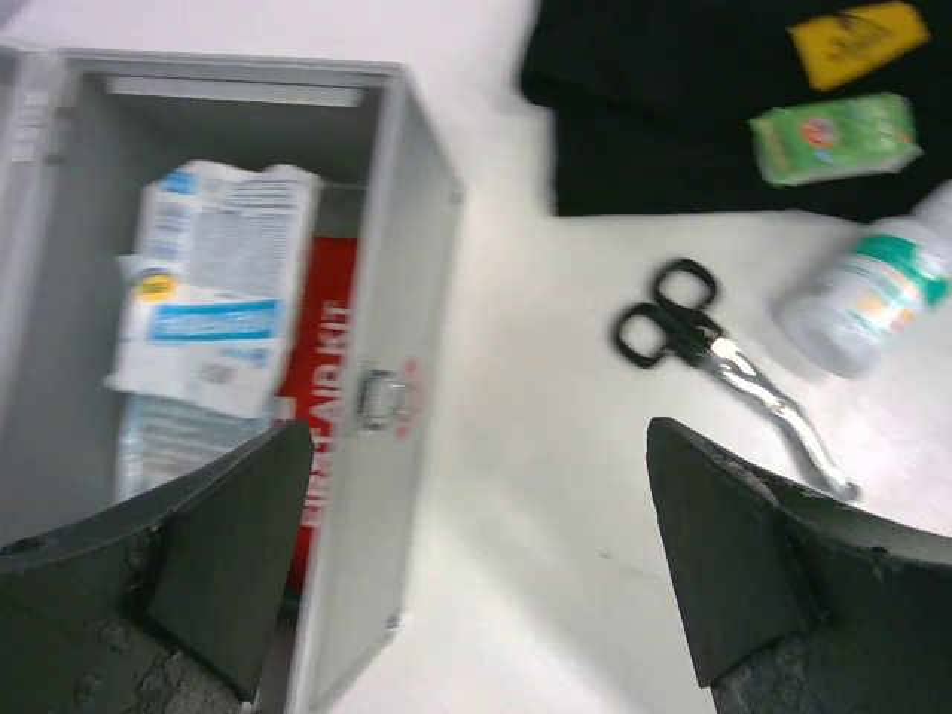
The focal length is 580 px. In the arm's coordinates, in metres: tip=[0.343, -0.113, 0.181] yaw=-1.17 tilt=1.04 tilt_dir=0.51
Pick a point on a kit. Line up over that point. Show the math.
Kit: at (390, 283)
Spot straight below the gripper: (536, 436)
Gap right in the picture ≈ -0.046 m
Gap up in the picture ≈ 0.060 m
Picture right, in the arm's axes = (cos(yaw), sin(yaw)) = (cos(-1.17), sin(-1.17)) = (0.390, -0.921)
Picture up, in the arm's axes = (-sin(yaw), cos(yaw)) = (0.921, 0.390)
Move = gap right * picture right + gap up * picture up = -0.046 * (0.390, -0.921) + 0.060 * (0.921, 0.390) = (0.037, 0.066) m
Target = tip + move = (0.343, -0.113) + (0.037, 0.066) = (0.380, -0.047) m
Distance to move = sqrt(0.037^2 + 0.066^2) = 0.076 m
Lined up before moving (within 0.02 m)? 0.076 >= 0.02, so no
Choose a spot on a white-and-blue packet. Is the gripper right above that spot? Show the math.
White-and-blue packet: at (208, 283)
Spot straight below the gripper: (536, 436)
Gap right in the picture ≈ -0.141 m
Gap up in the picture ≈ 0.070 m
Picture right, in the arm's axes = (cos(yaw), sin(yaw)) = (cos(-1.17), sin(-1.17)) = (0.390, -0.921)
Picture up, in the arm's axes = (-sin(yaw), cos(yaw)) = (0.921, 0.390)
Move = gap right * picture right + gap up * picture up = -0.141 * (0.390, -0.921) + 0.070 * (0.921, 0.390) = (0.009, 0.157) m
Target = tip + move = (0.343, -0.113) + (0.009, 0.157) = (0.352, 0.044) m
Distance to move = sqrt(0.009^2 + 0.157^2) = 0.157 m
Lined up (within 0.02 m)? 0.157 >= 0.02, so no
